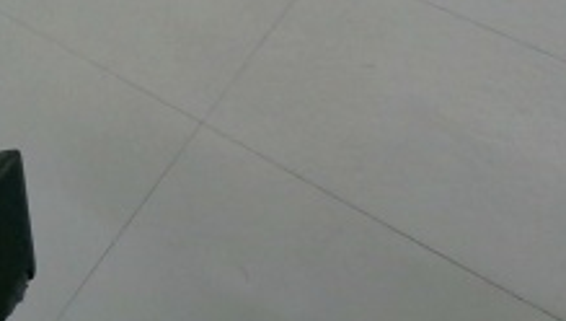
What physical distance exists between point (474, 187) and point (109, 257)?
0.420ft

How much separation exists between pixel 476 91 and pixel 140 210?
0.431 ft

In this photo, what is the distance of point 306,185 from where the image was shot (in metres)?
0.20

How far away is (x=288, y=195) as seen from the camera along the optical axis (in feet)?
0.65

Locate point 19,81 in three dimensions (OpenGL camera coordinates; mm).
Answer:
(-105, 32, -217)

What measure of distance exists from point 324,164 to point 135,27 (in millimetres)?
97

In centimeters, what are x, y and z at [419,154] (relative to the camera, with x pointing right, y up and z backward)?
(4.9, 0.2, -20.4)

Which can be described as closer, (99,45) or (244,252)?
(244,252)

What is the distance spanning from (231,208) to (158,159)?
0.03 meters

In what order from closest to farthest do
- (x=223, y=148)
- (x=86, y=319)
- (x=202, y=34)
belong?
(x=86, y=319), (x=223, y=148), (x=202, y=34)

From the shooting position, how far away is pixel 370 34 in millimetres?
225

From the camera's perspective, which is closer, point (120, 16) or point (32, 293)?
point (32, 293)

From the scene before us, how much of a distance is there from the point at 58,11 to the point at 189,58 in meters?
0.06

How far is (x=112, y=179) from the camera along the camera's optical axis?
20.1 centimetres

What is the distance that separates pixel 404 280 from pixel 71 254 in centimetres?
11.2

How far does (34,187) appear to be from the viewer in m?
0.20

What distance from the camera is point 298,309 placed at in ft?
0.60

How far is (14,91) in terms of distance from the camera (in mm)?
216

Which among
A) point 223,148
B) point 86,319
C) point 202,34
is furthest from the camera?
point 202,34

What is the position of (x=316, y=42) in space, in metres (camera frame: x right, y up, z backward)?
(0.013, 0.047, -0.224)

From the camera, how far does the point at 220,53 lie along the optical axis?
0.728 ft

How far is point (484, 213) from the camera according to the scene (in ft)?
0.64

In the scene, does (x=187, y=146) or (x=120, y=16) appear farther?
(x=120, y=16)
